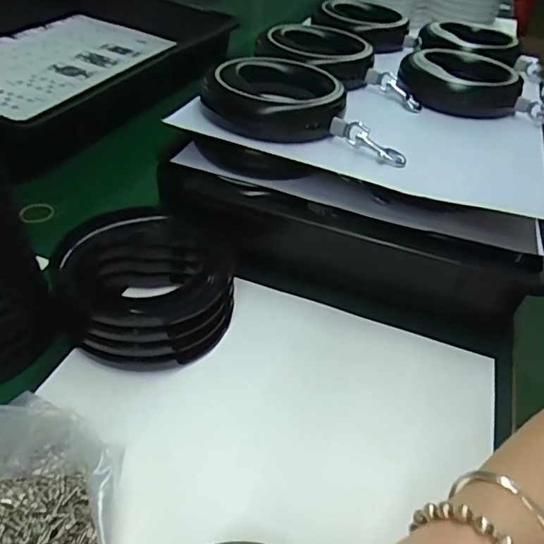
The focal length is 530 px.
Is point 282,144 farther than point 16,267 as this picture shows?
Yes

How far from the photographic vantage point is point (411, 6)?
112.9 centimetres

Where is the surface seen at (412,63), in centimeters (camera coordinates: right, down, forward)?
(15.4, -22.9, 57.7)

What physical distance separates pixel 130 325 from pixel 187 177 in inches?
6.09

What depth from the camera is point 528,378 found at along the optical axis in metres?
1.595

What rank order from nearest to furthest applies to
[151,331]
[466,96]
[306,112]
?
[151,331], [306,112], [466,96]

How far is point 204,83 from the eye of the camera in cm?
47.6

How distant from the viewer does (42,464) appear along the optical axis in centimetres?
30.3

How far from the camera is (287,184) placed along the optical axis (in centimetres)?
46.4

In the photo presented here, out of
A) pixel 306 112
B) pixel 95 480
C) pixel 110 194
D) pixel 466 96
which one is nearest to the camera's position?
pixel 95 480

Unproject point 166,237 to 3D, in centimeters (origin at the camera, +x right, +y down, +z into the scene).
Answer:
(-8.6, -2.8, 42.7)

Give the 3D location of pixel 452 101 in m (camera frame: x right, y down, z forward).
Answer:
(0.186, -0.176, 0.545)

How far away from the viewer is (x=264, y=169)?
465mm

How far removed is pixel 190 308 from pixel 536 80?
0.548 metres

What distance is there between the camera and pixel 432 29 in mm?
675

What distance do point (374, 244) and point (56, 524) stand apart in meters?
0.289

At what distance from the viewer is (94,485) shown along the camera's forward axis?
28.8 centimetres

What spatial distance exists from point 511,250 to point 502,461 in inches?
7.65

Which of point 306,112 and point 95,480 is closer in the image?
point 95,480

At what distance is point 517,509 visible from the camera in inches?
9.84

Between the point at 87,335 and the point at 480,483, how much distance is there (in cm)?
26.1

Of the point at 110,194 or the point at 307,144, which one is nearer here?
the point at 307,144

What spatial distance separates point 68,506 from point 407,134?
472 millimetres
